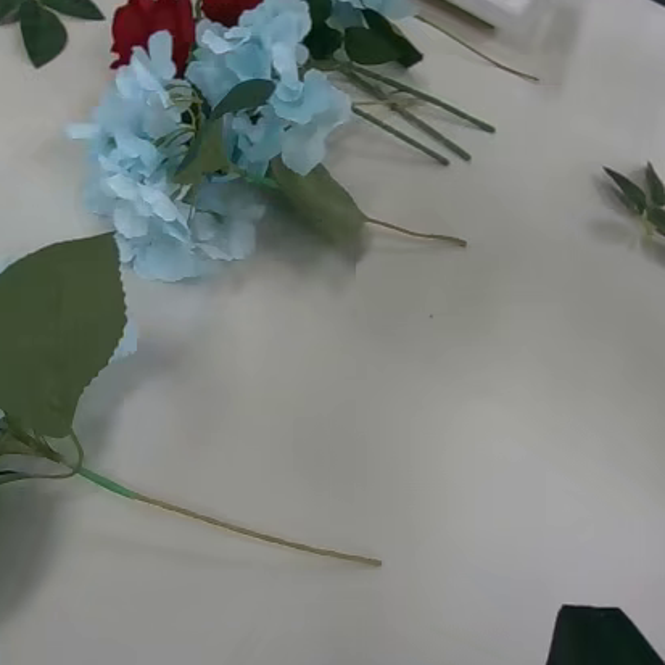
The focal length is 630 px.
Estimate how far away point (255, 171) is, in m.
0.46
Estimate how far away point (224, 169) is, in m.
0.45
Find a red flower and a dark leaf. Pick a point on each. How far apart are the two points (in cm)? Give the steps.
Red flower: pixel (140, 16), depth ≈ 47.8 cm
Dark leaf: pixel (36, 338), depth ≈ 29.2 cm
Difference in the image plane ≈ 23.8 cm
Depth difference = 47.8 − 29.2 = 18.6 cm
Total distance = √(difference in the image plane² + depth difference²) = √(23.8² + 18.6²) = 30.2 cm
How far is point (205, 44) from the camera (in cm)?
44.4
